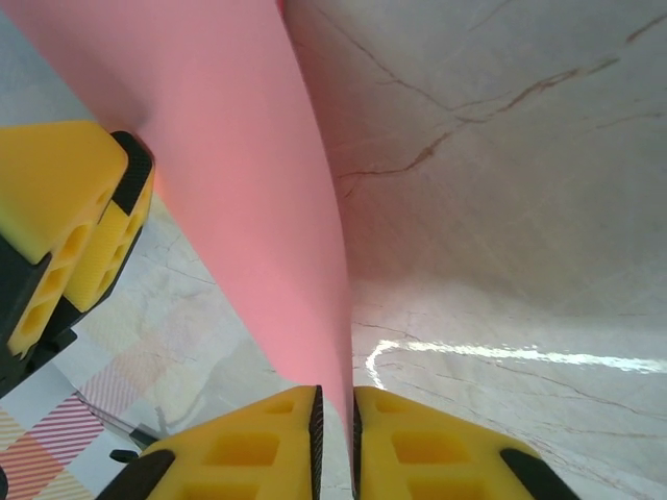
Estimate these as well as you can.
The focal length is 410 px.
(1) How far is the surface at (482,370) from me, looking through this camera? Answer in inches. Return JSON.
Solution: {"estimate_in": 4.3}
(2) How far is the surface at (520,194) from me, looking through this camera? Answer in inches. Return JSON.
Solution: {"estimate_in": 3.0}
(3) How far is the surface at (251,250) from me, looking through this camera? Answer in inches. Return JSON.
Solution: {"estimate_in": 5.4}
